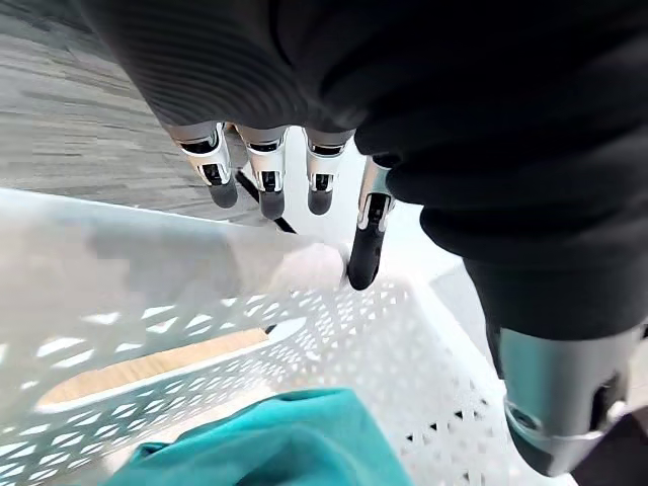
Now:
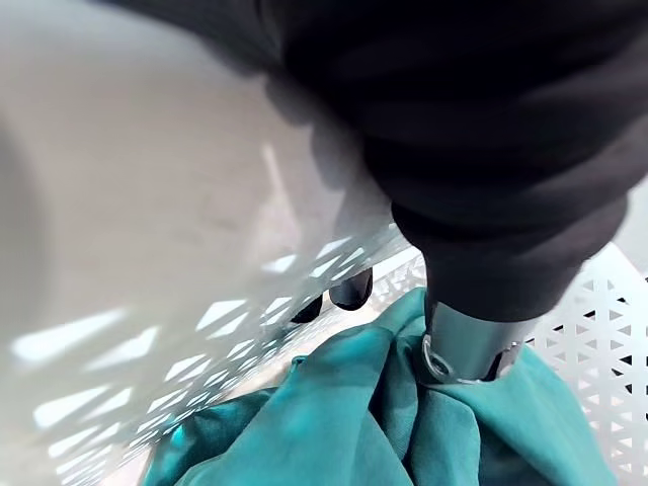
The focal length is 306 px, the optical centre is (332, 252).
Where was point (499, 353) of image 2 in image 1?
on the gripper
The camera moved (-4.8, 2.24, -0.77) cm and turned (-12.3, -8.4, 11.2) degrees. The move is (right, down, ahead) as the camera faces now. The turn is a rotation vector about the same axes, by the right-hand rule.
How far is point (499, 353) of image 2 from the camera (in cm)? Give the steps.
Same point in image 1: it moves with the camera, so can't triangulate
Depth by eye ≈ 9.6 cm
